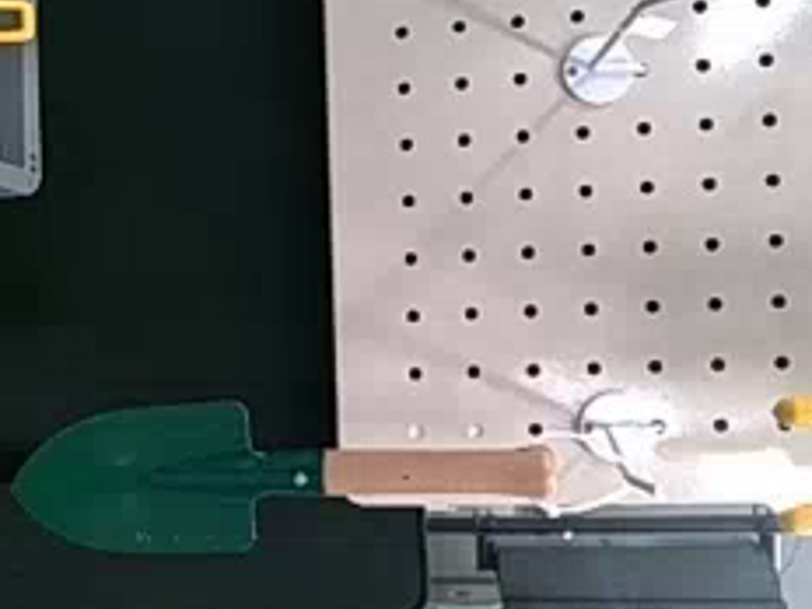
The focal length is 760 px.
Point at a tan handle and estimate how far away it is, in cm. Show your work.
Location: (516, 474)
Endpoints: (327, 472), (554, 472)
Span in the image = 554 - 327 = 227 px
Physical span: about 8.7 cm
Distance from the camera = focal length * physical span / span in the image = 760 * 8.7 / 227 = 29.1 cm
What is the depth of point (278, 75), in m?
0.419
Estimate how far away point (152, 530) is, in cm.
30.4
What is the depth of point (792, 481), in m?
0.354
